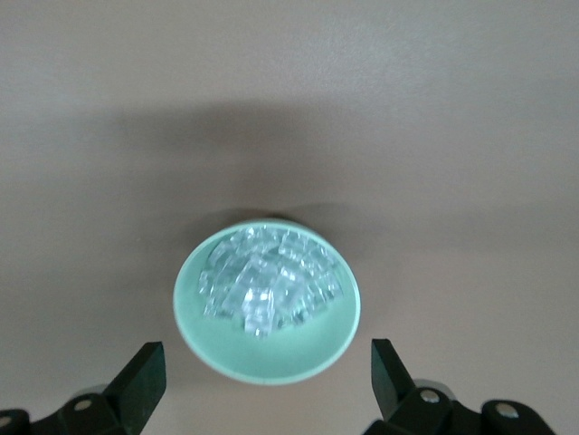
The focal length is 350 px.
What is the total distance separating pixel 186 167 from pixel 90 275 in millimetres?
137

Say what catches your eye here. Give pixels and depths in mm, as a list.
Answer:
- ice [267,281]: 276 mm

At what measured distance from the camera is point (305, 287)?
0.28 meters

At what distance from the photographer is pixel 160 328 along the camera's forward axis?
325 millimetres

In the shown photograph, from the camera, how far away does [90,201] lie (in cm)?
28.6

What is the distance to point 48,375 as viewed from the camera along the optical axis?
1.139 feet

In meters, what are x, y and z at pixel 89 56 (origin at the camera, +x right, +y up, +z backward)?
(-0.146, 0.117, -0.250)

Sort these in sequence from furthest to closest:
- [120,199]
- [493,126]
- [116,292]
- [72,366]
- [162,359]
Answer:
[72,366] > [116,292] > [120,199] > [493,126] > [162,359]

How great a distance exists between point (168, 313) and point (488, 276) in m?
0.28

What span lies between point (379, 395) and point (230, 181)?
0.19 m

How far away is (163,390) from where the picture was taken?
0.471ft

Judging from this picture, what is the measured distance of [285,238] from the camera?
25.5 centimetres

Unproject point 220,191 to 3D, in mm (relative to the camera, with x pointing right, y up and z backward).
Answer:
(-57, 22, -280)

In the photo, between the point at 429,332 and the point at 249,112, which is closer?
the point at 249,112

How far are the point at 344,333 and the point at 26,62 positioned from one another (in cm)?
30.6

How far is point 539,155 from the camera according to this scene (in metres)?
0.26

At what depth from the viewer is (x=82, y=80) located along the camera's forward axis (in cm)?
25.5

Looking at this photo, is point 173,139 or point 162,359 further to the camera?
point 173,139
